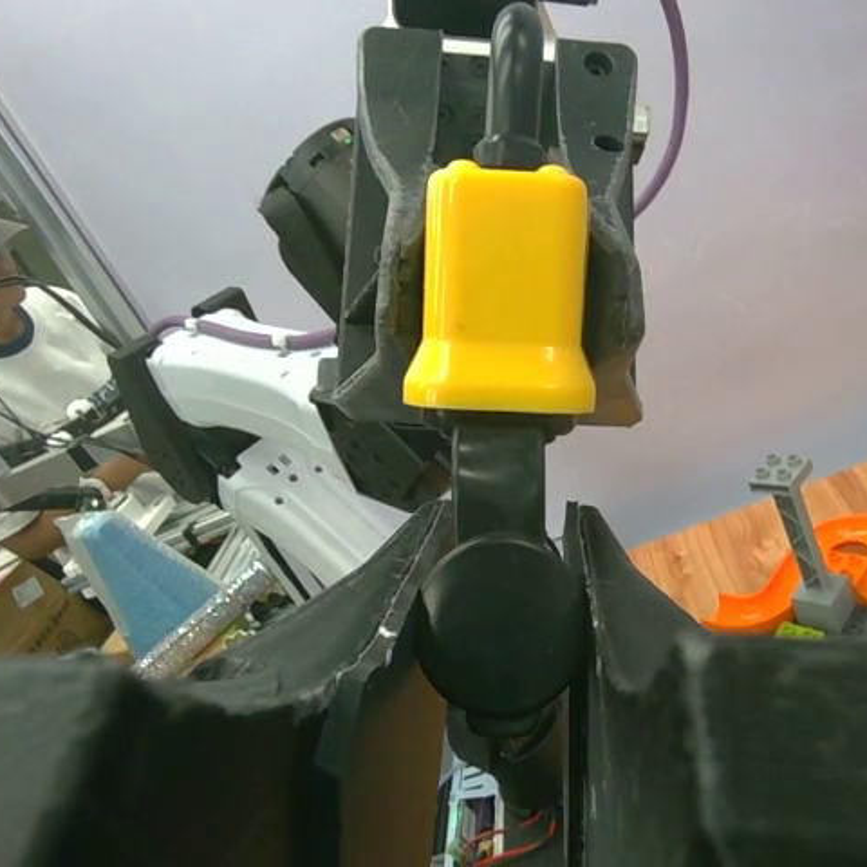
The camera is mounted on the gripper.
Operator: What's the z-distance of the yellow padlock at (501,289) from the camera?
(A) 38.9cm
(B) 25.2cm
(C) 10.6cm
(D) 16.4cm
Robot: (C)
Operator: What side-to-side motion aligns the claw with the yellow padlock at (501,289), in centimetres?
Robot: Right by 0.2cm
